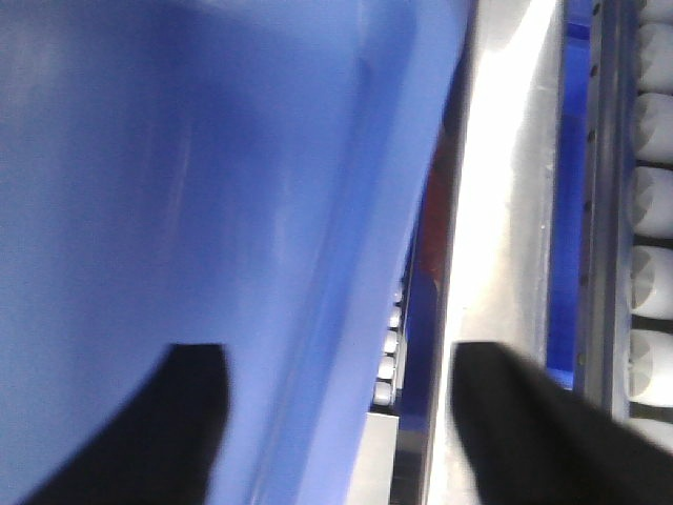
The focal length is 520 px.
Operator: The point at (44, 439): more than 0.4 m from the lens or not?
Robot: nope
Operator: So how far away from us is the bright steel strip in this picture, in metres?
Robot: 0.216 m
